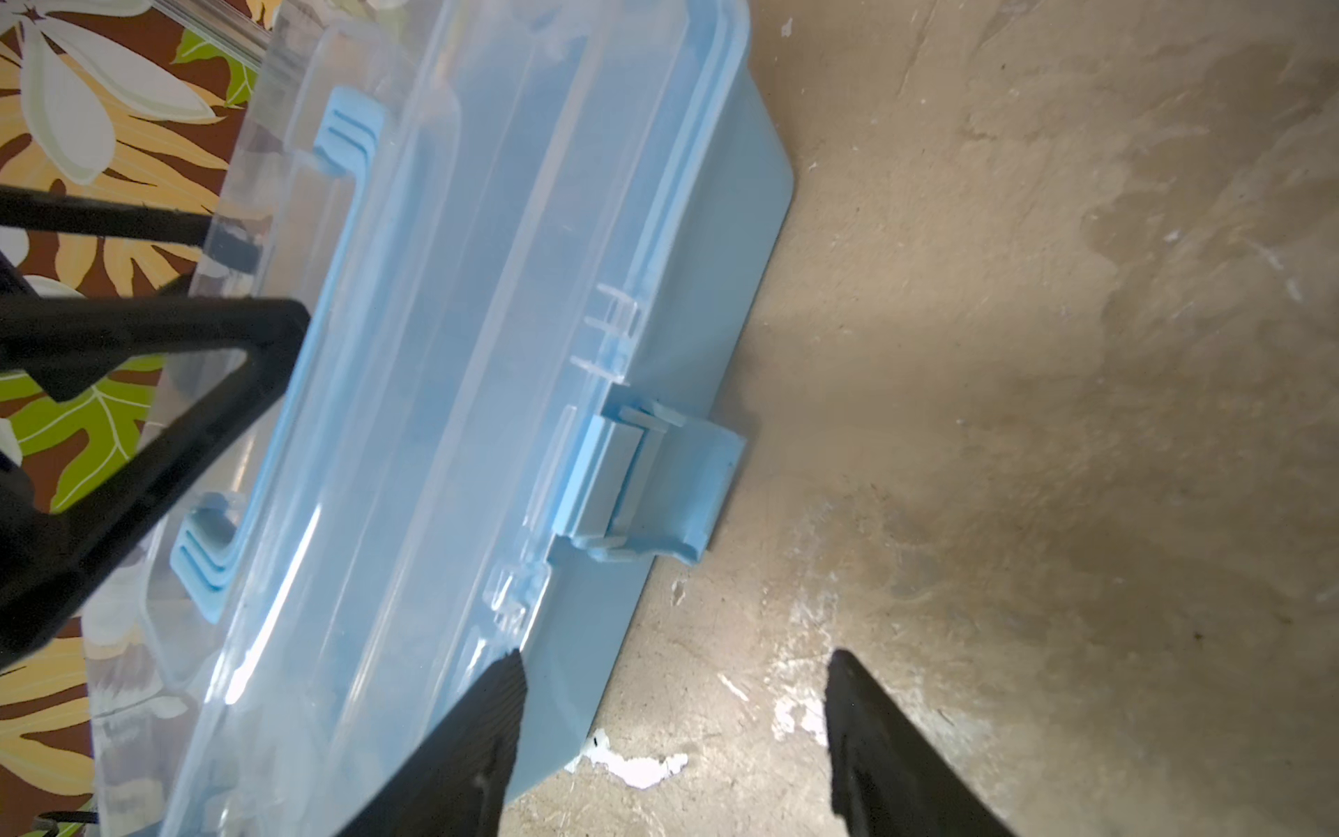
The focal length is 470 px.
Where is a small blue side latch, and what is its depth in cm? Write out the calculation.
Position in the image: (657, 460)
Edges: (621, 560), (674, 411)
Size in the image = √((674 - 621)² + (560 - 411)²) = 158 px
Actual size ≈ 4.3 cm
Distance from the camera = focal length × actual size / size in the image = 470 × 4.3 / 158 = 12.8 cm
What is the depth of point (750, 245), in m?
0.172
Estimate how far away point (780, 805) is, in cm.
15.4
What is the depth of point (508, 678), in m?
0.089
